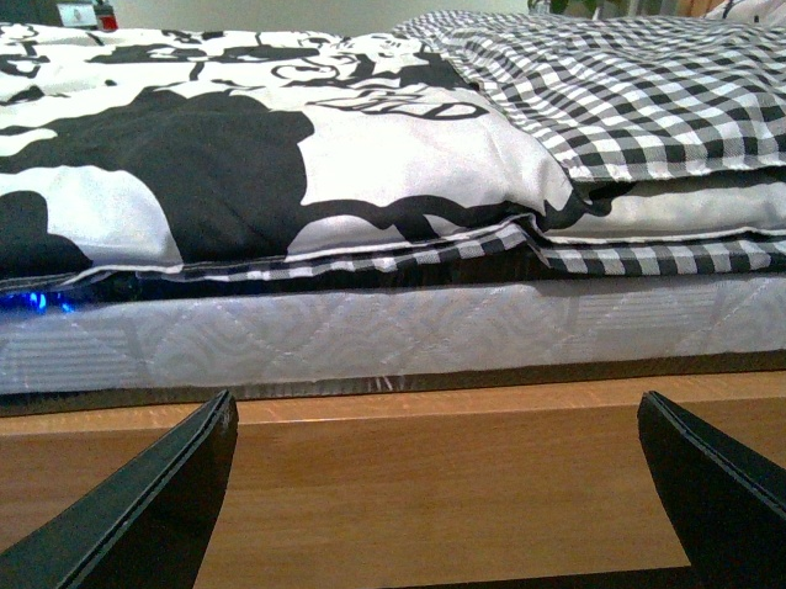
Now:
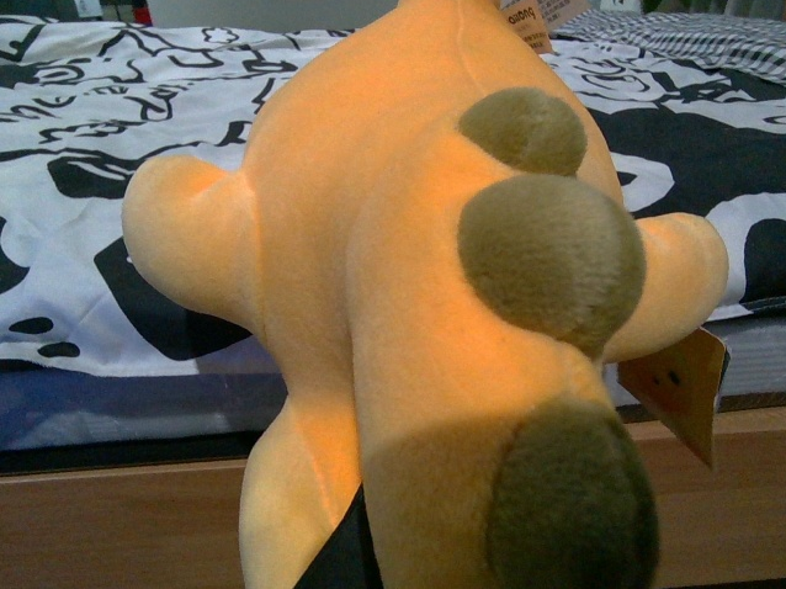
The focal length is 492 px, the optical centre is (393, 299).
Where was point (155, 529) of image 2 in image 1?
on the gripper
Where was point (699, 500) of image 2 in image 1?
on the gripper
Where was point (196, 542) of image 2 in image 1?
on the gripper
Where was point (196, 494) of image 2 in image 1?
on the gripper
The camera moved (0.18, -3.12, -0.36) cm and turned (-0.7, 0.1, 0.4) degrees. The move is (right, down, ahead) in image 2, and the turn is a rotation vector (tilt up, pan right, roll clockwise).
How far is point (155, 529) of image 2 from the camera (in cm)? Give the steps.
Same point in image 1: it moves with the camera, so can't triangulate
Depth ≈ 6.3 cm
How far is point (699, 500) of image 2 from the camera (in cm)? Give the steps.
Same point in image 1: it moves with the camera, so can't triangulate
Depth ≈ 7.3 cm
